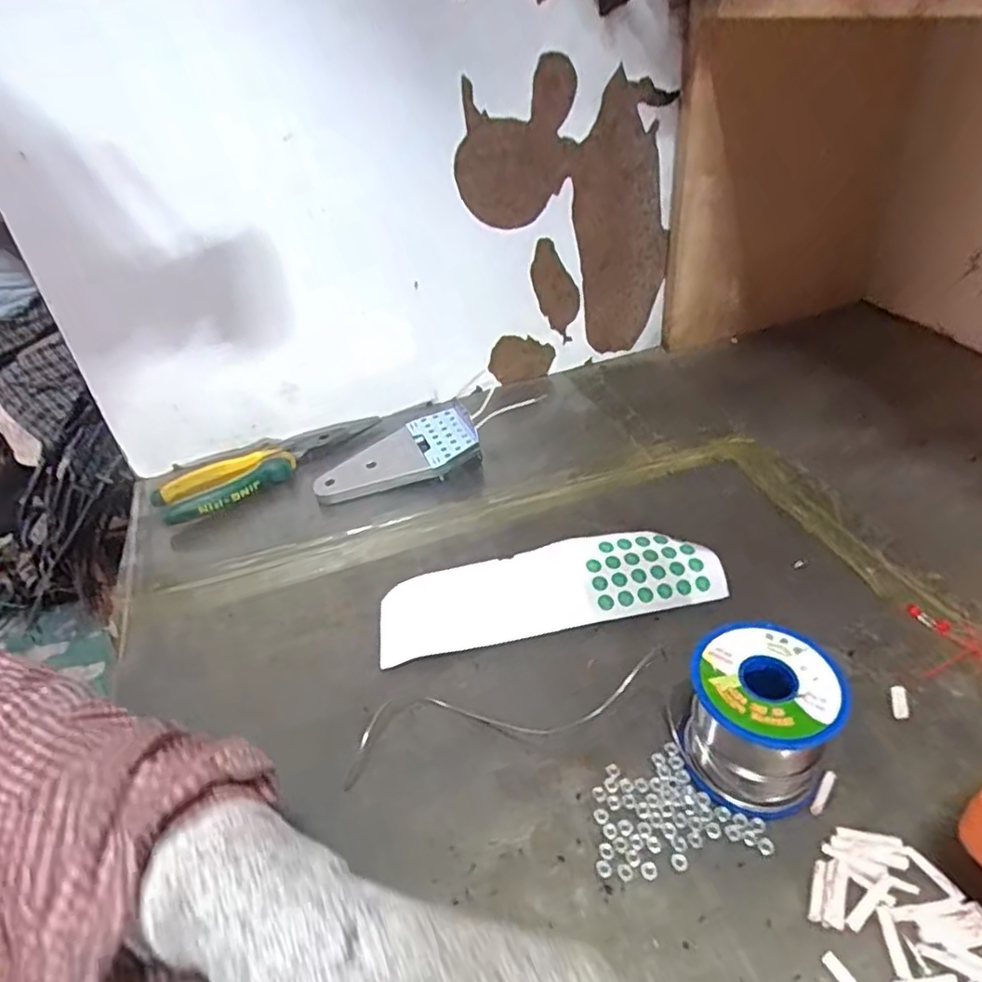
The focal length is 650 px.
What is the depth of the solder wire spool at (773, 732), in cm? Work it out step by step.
Edges: (793, 631), (717, 802)
Actual size parallel to the image plane ~ 9.0 cm
Size in the image = sqrt((793 - 717)**2 + (802 - 631)**2) = 187 px
Depth = focal length * actual size / size in the image = 650 * 9.0 / 187 = 31.3 cm
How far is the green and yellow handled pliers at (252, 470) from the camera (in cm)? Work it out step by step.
Edges: (150, 492), (380, 420)
Actual size parallel to the image plane ~ 21.0 cm
Size in the image = sqrt((380 - 150)**2 + (492 - 420)**2) = 241 px
Depth = focal length * actual size / size in the image = 650 * 21.0 / 241 = 56.6 cm
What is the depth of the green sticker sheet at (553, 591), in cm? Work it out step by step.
Edges: (379, 630), (719, 559)
Actual size parallel to the image plane ~ 22.4 cm
Size in the image = sqrt((719 - 379)**2 + (630 - 559)**2) = 347 px
Depth = focal length * actual size / size in the image = 650 * 22.4 / 347 = 42.0 cm
